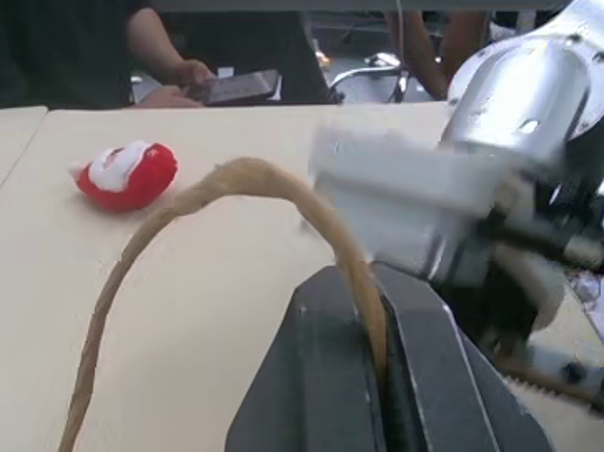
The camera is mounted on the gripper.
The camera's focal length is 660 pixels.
- What's the depth of the red toy located at <127, 176> in this frame? Measure in centimeters. Reply in plain English.
- That's 50.8 cm.
- gripper aperture needed for the red toy located at <127, 176>? Measure in centimeters. Reply in plain English.
- I'd say 5.2 cm.
- How long does the red toy located at <127, 176> measure from end to end? Measure in centimeters. Reply in plain English.
- 7.3 cm or so.
